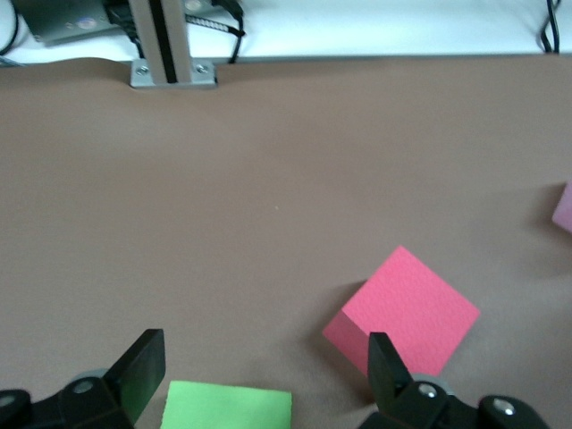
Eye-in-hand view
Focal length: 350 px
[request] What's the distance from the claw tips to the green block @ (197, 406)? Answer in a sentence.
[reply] Distance from the claw tips to the green block @ (197, 406) is estimated at 4.3 cm.
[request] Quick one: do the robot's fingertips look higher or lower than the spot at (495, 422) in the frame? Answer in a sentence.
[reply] In the frame, the robot's fingertips appear higher than the spot at (495, 422).
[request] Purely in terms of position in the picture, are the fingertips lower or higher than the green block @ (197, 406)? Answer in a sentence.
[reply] In the picture, the fingertips appear higher than the green block @ (197, 406).
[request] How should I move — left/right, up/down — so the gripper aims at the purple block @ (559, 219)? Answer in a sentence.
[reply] Relative to where the gripper currently aims, the purple block @ (559, 219) lies 25.8 cm to the right and 4.8 cm up.
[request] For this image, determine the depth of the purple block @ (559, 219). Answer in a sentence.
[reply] The distance between the lens and the purple block @ (559, 219) is 31.5 cm.
